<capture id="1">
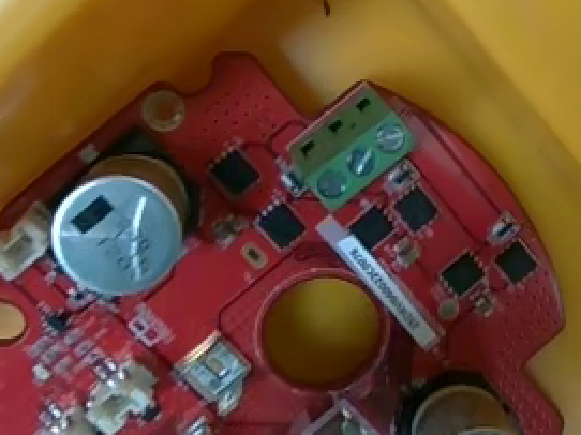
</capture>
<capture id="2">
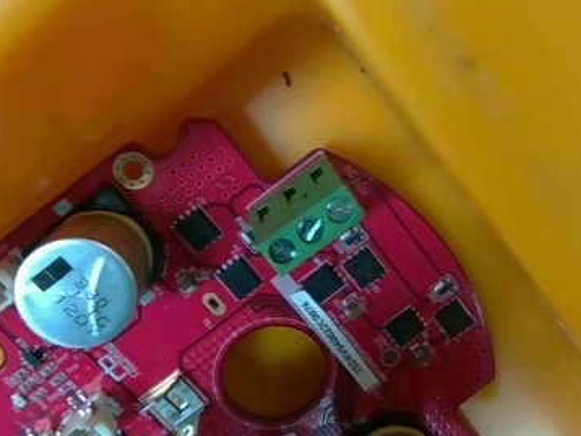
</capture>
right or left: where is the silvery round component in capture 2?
Left.

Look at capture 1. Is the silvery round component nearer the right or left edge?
Left.

